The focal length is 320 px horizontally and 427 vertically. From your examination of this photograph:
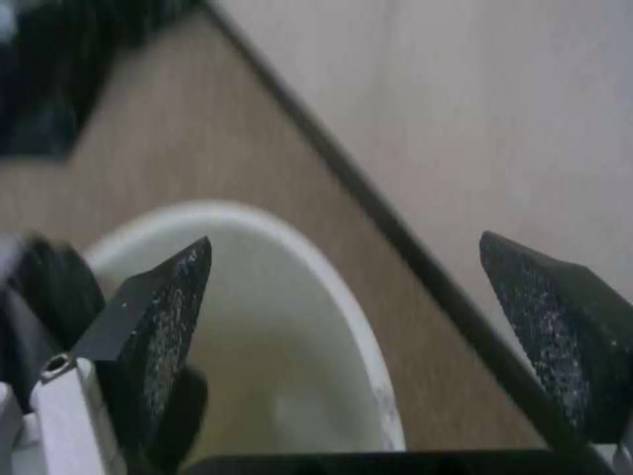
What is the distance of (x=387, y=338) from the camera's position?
0.422 metres

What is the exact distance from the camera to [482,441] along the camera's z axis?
14.67 inches

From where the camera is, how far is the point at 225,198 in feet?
1.730

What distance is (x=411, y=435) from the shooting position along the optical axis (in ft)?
1.278

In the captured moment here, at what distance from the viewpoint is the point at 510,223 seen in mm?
270
